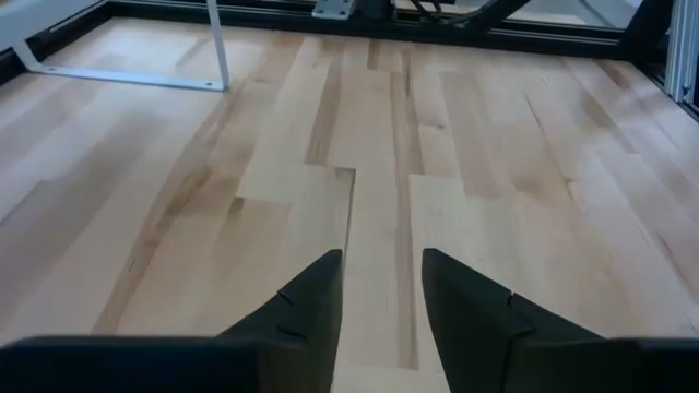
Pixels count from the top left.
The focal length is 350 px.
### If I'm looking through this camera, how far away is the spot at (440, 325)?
9.0 centimetres

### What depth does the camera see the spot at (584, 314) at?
21.0 centimetres

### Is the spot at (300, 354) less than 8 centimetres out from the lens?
yep

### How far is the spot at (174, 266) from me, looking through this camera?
21.8 centimetres

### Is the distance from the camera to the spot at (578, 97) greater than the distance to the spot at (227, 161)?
yep

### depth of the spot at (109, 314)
19.3 centimetres

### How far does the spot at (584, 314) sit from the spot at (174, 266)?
25.1 centimetres

